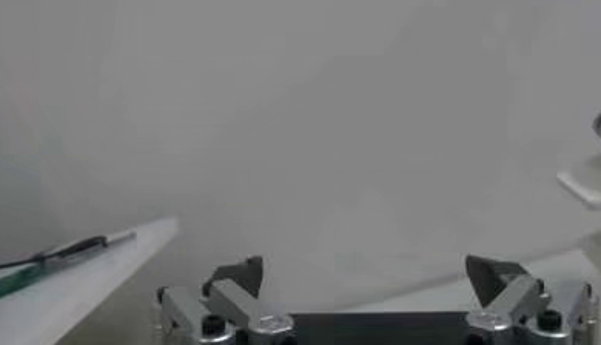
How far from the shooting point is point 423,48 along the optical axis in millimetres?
643

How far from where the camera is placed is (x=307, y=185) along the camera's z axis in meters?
0.708

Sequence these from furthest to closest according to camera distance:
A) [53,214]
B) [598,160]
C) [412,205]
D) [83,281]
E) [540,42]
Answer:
[53,214] → [412,205] → [540,42] → [83,281] → [598,160]

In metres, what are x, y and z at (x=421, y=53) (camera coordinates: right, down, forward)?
(0.158, -0.155, 0.645)

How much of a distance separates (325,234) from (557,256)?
0.313 m

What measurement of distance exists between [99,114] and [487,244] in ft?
1.870

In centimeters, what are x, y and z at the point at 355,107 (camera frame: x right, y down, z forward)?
(7.4, -8.8, 67.4)

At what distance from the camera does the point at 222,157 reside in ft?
2.349

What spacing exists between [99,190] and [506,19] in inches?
23.85

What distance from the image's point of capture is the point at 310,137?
0.692 m

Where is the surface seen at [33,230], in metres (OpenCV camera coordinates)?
(-0.394, 0.085, 0.781)

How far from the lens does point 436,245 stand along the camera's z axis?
0.701 meters

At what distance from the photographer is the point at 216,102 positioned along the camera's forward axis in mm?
699

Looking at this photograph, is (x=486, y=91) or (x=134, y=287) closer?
(x=486, y=91)

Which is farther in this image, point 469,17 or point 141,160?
point 141,160

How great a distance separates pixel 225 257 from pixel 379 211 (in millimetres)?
233

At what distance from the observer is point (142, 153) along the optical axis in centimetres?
73.1

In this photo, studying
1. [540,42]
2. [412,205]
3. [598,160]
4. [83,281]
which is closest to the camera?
[598,160]

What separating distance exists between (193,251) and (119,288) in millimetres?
132

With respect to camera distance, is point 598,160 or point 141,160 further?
point 141,160

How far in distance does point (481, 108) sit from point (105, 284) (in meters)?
0.486

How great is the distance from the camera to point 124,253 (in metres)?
0.586

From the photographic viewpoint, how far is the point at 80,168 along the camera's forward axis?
2.459ft
